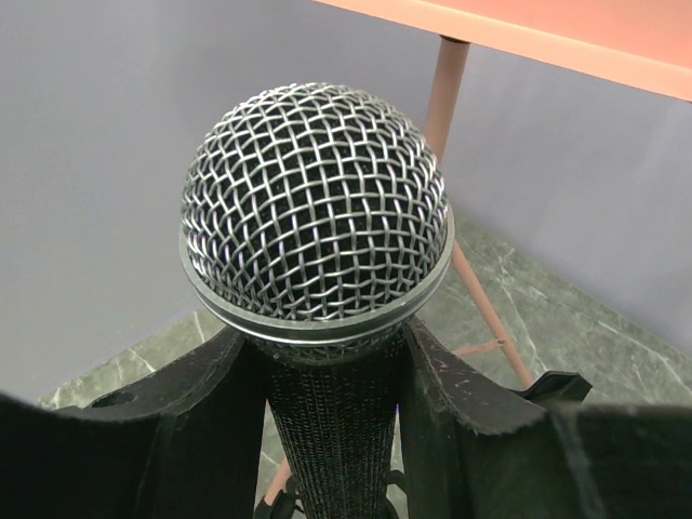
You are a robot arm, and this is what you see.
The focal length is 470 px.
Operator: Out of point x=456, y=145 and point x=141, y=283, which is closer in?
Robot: Point x=141, y=283, by the look of it.
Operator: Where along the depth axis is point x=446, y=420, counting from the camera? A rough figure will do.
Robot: 74 mm or so.
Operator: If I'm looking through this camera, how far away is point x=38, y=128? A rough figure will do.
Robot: It's 395 mm away.
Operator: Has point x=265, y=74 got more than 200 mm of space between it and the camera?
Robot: yes
